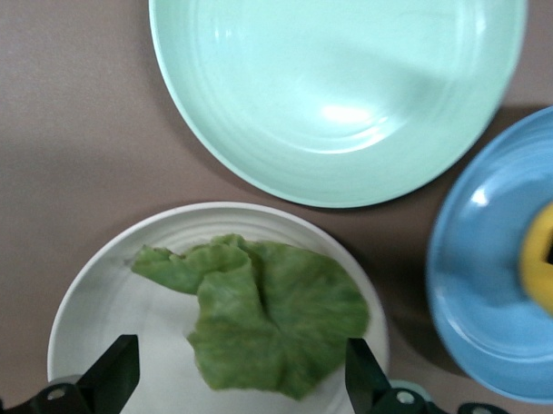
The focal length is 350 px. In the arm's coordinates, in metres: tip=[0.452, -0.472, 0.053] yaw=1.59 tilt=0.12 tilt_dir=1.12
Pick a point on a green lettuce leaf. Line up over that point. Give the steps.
Green lettuce leaf: pixel (262, 313)
Spot straight below the gripper: (239, 315)
Offset right in the image: about 0.014 m
Offset up in the image: about 0.000 m
Image right, in the arm's axes = (cos(yaw), sin(yaw)) = (cos(1.59), sin(1.59)) = (-0.019, 1.000)
Image up, in the arm's axes = (-sin(yaw), cos(yaw)) = (-1.000, -0.019)
Move = offset right * image right + offset up * image up = 0.014 * (-0.019, 1.000) + 0.000 * (-1.000, -0.019) = (0.000, 0.014) m
New position = tip + move = (0.452, -0.472) + (0.000, 0.014) = (0.452, -0.458) m
Distance to move = sqrt(0.000^2 + 0.014^2) = 0.014 m
Lined up already (within 0.02 m)? 0.014 < 0.02, so yes
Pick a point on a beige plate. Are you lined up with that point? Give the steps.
Beige plate: pixel (109, 290)
Spot straight below the gripper: (239, 315)
Offset right in the image: about -0.075 m
Offset up in the image: about 0.017 m
Image right, in the arm's axes = (cos(yaw), sin(yaw)) = (cos(1.59), sin(1.59)) = (-0.019, 1.000)
Image up, in the arm's axes = (-sin(yaw), cos(yaw)) = (-1.000, -0.019)
Move = offset right * image right + offset up * image up = -0.075 * (-0.019, 1.000) + 0.017 * (-1.000, -0.019) = (-0.016, -0.075) m
New position = tip + move = (0.452, -0.472) + (-0.016, -0.075) = (0.436, -0.547) m
Distance to move = sqrt((-0.016)^2 + (-0.075)^2) = 0.077 m
Lined up (within 0.02 m)? 0.077 >= 0.02, so no
